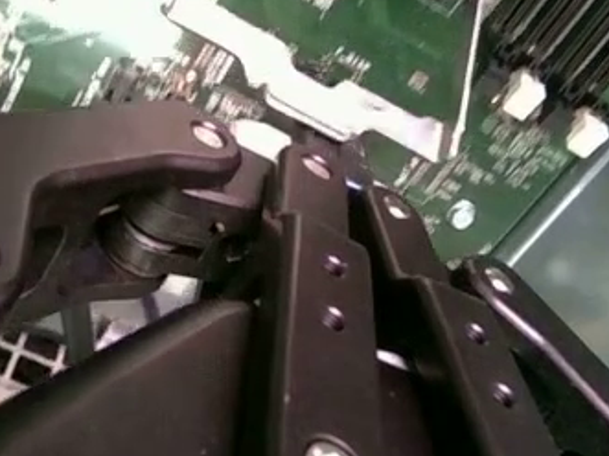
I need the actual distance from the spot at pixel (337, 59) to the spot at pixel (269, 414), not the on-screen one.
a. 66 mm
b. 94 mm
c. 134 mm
c. 134 mm
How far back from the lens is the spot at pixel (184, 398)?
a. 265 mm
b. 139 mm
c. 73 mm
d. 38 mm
c. 73 mm
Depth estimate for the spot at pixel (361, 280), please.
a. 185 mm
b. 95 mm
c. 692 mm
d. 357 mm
b. 95 mm
